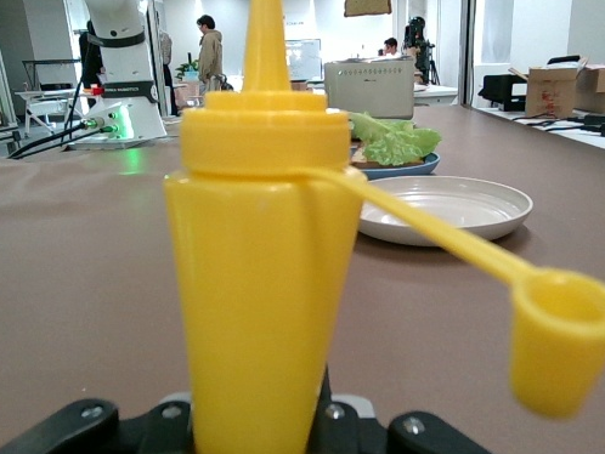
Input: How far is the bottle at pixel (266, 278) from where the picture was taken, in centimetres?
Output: 9.1
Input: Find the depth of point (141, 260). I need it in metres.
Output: 0.435
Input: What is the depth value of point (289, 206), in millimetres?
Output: 88
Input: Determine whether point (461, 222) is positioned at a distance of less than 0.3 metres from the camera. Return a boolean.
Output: False
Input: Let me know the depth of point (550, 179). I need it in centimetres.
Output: 65.0
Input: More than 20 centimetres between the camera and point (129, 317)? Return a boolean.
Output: True
